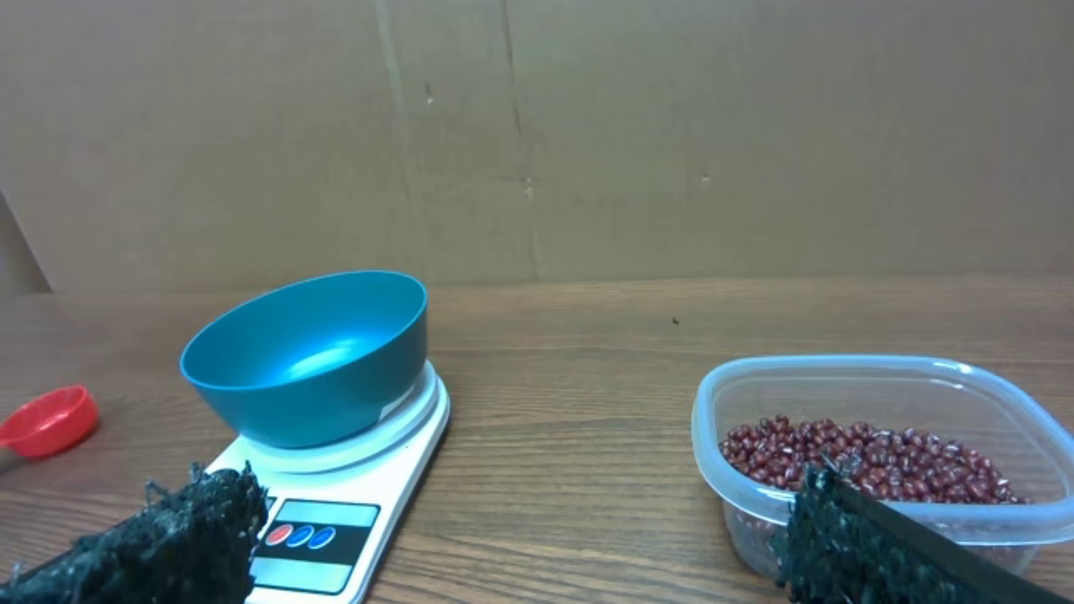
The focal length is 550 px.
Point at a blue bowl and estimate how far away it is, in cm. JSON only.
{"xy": [307, 358], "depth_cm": 44.6}
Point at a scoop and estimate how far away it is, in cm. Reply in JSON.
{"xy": [46, 426], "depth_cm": 44.6}
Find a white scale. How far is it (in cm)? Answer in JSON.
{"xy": [341, 485], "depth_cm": 34.2}
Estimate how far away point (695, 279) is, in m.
0.606
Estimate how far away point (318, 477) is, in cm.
35.1
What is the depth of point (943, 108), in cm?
48.5
